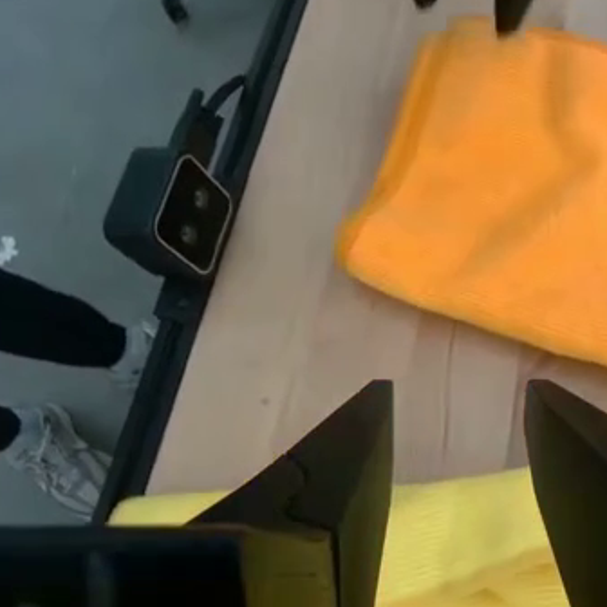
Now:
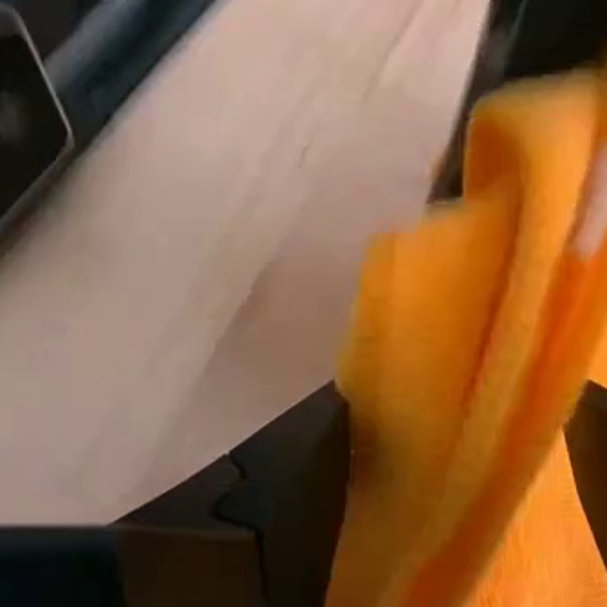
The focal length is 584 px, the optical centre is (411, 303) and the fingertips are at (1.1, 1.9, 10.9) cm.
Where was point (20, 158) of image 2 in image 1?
[211, 216]
